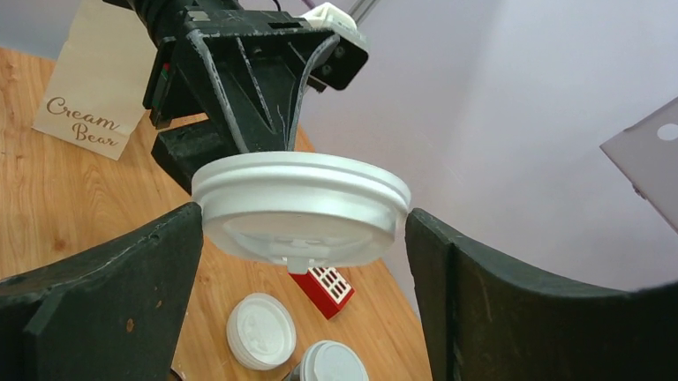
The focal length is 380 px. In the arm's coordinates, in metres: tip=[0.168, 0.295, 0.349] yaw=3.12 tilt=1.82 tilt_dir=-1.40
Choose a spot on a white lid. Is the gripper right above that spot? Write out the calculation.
White lid: at (305, 209)
Spot straight below the gripper: (270, 247)
Offset right in the picture ≈ -0.009 m (measured in the arm's xy plane; from this camera angle, the point appears right of the landing spot)
Offset up in the picture ≈ -0.019 m (measured in the arm's xy plane; from this camera angle, the point appears above the landing spot)
Picture right, in the arm's axes = (cos(yaw), sin(yaw)) = (cos(3.12), sin(3.12)) = (-1.000, 0.022)
Picture up, in the arm's axes = (-sin(yaw), cos(yaw)) = (-0.022, -1.000)
Move = offset right × picture right + offset up × picture up = -0.009 × (-1.000, 0.022) + (-0.019) × (-0.022, -1.000) = (0.009, 0.019) m
New position = tip + move = (0.168, 0.295) + (0.009, 0.019) = (0.177, 0.314) m
Length of the move = √(0.009² + 0.019²) = 0.021 m
Lined up (within 0.02 m)? 0.021 ≥ 0.02, so no
